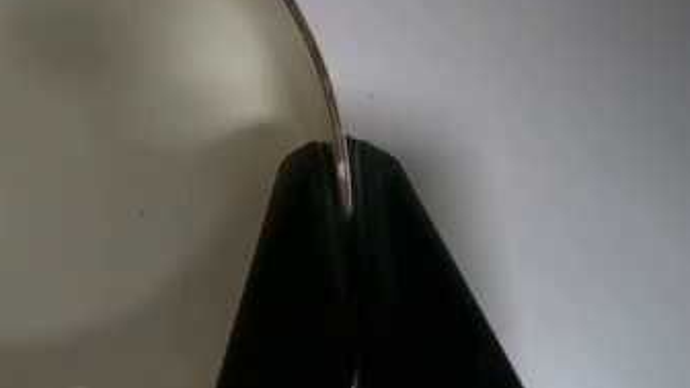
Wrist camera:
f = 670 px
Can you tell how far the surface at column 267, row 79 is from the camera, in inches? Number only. 5.2
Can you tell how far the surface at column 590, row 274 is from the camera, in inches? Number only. 5.4
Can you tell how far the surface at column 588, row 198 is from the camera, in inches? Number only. 5.5
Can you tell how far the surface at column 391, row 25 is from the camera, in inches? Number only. 5.8
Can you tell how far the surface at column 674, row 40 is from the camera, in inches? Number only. 5.5
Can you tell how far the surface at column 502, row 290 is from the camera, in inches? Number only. 5.4
